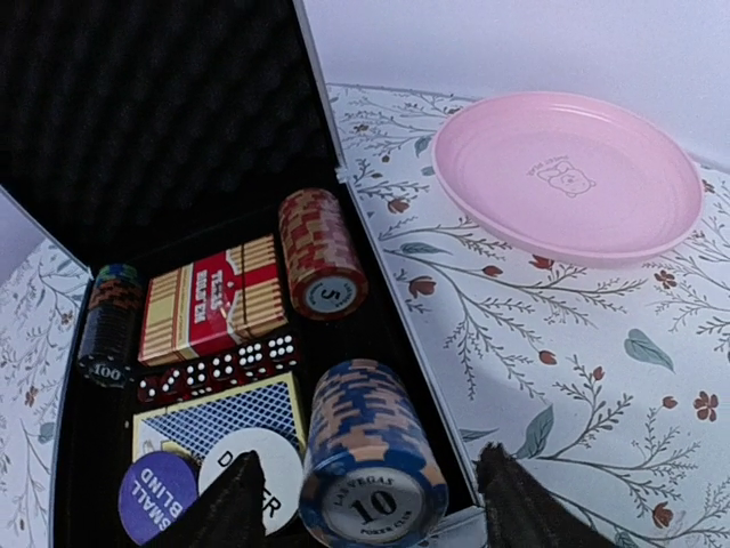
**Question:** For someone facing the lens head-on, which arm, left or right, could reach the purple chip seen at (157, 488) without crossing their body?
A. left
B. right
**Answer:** B

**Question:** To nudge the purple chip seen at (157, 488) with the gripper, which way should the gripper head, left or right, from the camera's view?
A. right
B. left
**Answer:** B

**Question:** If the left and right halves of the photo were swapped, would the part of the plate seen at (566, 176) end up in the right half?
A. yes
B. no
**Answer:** B

